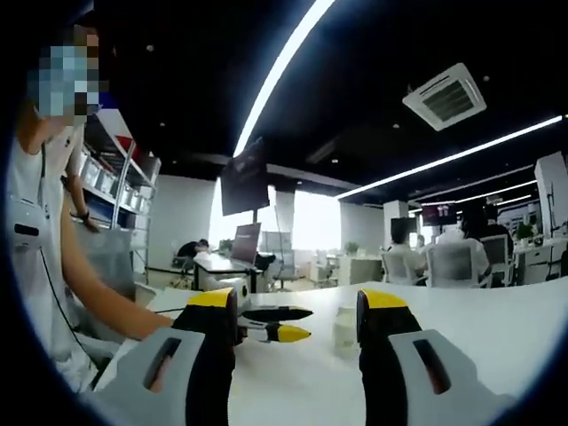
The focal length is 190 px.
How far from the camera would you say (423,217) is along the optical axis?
92.82 inches

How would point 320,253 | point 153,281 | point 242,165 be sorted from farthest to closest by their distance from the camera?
1. point 320,253
2. point 153,281
3. point 242,165

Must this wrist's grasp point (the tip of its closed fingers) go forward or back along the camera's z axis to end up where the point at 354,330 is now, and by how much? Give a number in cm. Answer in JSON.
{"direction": "forward", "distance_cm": 15.6}

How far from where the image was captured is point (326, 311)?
23.18 inches

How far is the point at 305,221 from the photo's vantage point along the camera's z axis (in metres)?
5.677

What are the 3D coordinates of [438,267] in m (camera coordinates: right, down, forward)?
(1.057, 0.449, 1.019)

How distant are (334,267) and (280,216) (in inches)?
82.41

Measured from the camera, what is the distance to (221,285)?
283 mm

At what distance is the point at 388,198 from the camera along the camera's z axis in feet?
20.183

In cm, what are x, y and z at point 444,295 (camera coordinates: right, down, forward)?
(65.2, 39.0, 55.0)

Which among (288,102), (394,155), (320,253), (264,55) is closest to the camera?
(264,55)

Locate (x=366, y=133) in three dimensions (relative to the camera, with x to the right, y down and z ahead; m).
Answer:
(1.262, -1.274, 2.960)

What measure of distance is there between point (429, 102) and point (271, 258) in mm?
2748

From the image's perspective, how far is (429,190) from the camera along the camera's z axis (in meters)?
4.960

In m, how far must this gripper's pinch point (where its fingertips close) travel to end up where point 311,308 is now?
0.609

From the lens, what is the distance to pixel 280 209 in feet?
17.996

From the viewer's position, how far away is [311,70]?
5.940 feet

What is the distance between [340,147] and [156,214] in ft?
15.557

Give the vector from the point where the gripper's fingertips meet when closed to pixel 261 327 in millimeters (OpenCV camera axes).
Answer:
(-63, 136, 123)

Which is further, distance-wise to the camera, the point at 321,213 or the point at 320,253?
the point at 321,213

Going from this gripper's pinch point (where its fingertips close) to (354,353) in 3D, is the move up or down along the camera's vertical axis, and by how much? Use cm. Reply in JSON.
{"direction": "down", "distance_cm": 24.4}

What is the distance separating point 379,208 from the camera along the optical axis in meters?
6.815

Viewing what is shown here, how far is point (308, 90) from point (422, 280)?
274.9 centimetres

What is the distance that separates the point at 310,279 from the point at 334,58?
197.88 inches

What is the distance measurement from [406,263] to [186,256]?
3721mm

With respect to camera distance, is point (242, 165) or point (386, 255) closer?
point (242, 165)
